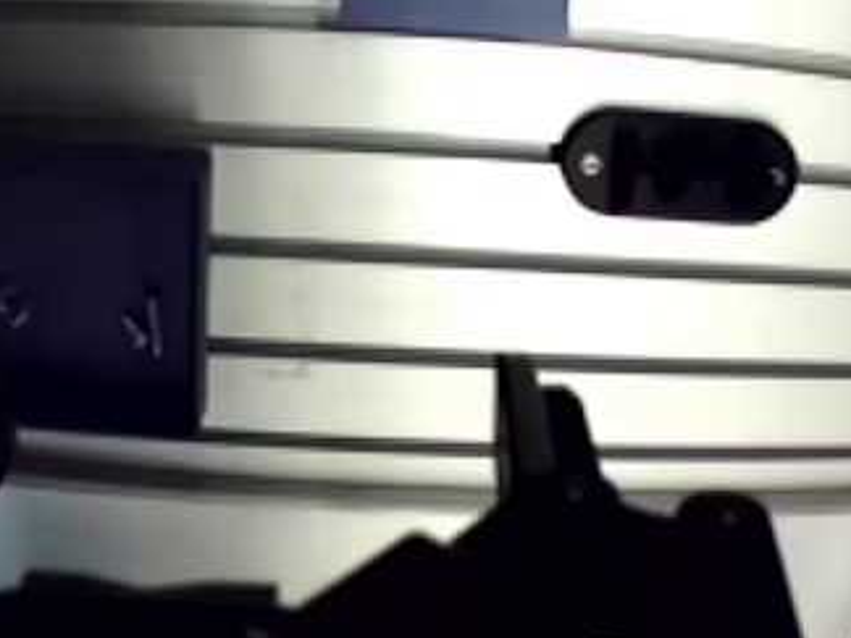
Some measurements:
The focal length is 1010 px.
the black oval fixture at 678,166, width roughly 4.3 cm
What depth does the camera see the black oval fixture at 678,166 at? roughly 39.9 cm
